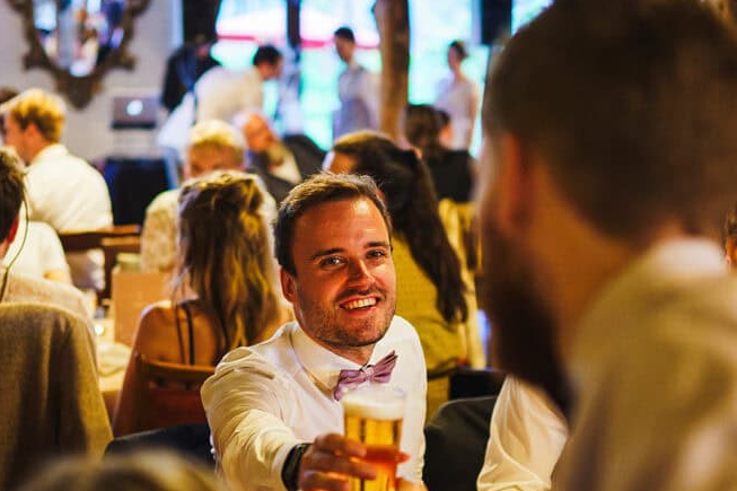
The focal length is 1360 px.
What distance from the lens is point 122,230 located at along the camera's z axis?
5.88 metres

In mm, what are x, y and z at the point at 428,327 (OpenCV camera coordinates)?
(180, 250, 4121)

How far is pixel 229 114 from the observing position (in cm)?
974

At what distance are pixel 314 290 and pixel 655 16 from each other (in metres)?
1.55

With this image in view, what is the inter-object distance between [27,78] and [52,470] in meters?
10.7

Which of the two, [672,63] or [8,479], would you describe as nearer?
[672,63]

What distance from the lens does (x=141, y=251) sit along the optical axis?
5.32 metres

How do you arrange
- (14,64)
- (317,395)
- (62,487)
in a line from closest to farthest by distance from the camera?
(62,487)
(317,395)
(14,64)

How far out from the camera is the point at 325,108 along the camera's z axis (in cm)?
1410

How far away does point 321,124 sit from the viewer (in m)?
13.9

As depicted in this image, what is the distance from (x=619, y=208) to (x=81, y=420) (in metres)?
2.35

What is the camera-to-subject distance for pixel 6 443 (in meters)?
3.03

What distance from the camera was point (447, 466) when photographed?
109 inches

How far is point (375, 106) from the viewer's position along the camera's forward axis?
38.0 feet

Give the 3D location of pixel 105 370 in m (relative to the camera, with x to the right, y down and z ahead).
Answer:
(-0.79, 0.38, 4.04)

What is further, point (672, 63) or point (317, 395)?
point (317, 395)

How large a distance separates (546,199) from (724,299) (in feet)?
0.51

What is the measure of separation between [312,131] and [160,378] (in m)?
10.8

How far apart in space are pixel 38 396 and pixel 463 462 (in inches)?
38.5

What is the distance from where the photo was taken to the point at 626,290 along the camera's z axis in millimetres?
822

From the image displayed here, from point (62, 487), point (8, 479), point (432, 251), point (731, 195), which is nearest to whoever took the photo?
point (62, 487)

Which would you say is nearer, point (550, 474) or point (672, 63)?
point (672, 63)

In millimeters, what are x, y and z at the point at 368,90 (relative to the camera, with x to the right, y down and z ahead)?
(-4, -1297, 11510)
